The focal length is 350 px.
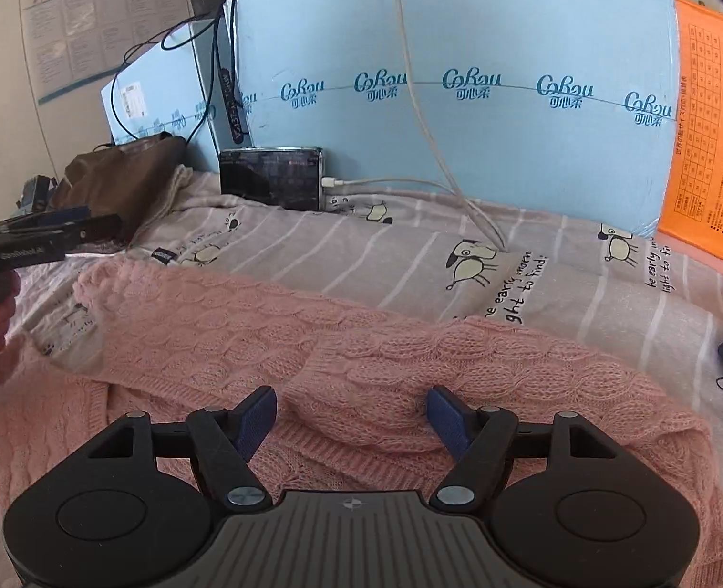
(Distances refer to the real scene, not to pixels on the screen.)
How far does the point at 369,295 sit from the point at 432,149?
0.570 ft

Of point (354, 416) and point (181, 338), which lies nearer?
point (354, 416)

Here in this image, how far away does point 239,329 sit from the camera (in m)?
0.217

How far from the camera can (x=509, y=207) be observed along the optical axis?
1.082 feet

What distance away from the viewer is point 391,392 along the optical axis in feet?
0.521

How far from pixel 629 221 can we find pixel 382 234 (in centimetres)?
25.9

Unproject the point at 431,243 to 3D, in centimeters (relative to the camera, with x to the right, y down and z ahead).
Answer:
(5.5, -4.0, 27.5)

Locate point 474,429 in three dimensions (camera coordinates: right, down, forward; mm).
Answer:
(33, 39, 94)

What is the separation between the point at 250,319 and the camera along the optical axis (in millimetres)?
224

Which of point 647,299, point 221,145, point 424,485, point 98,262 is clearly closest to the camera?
point 424,485

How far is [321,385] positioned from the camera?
0.562ft

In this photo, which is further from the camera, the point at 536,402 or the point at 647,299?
the point at 647,299

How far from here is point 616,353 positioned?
17.3cm

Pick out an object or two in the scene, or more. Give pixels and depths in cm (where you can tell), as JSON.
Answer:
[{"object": "white cable", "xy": [457, 194]}, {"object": "pink cable-knit sweater", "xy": [209, 323]}, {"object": "grey striped bedsheet", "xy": [361, 247], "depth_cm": 29.5}, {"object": "orange sheet", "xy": [709, 132]}, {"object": "cuff", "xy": [318, 363], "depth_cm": 18.4}]

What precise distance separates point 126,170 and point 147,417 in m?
0.501

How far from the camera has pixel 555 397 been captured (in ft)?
0.460

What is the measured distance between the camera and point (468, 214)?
1.058 feet

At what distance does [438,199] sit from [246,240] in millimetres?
197
